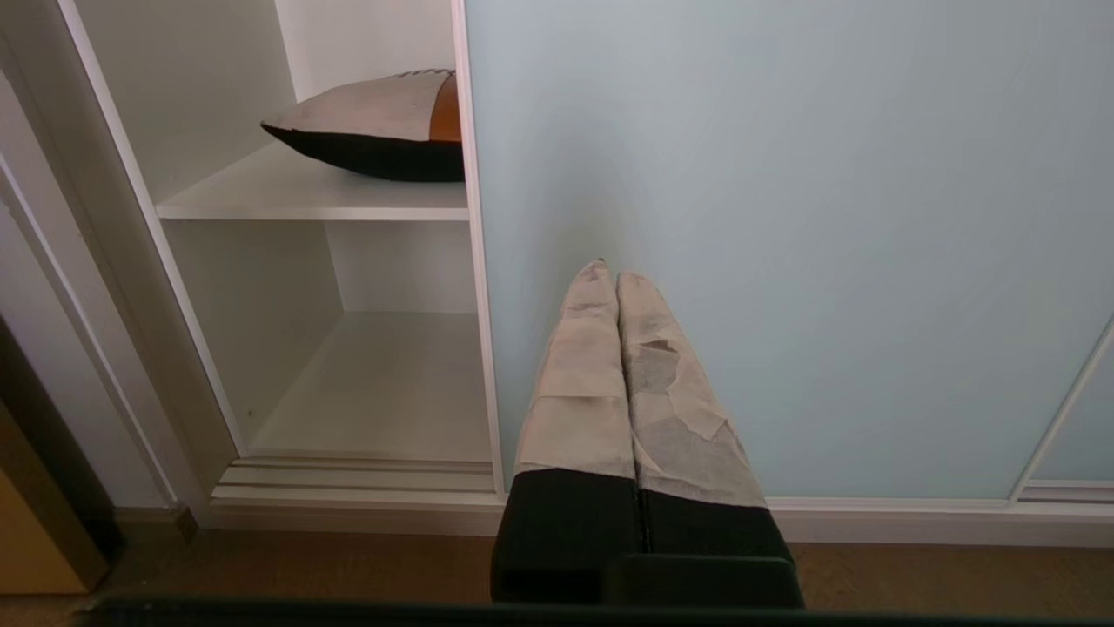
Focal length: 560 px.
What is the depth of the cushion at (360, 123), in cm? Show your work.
Physical span ~ 12.1 cm
Endpoints: (357, 83), (364, 173)
Apparent span = sqrt((364 - 357)**2 + (173 - 83)**2) = 90 px
Depth = focal length * physical span / apparent span = 560 * 12.1 / 90 = 75.3 cm
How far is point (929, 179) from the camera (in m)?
0.639
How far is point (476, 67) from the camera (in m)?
0.572
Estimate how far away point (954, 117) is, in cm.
60.3
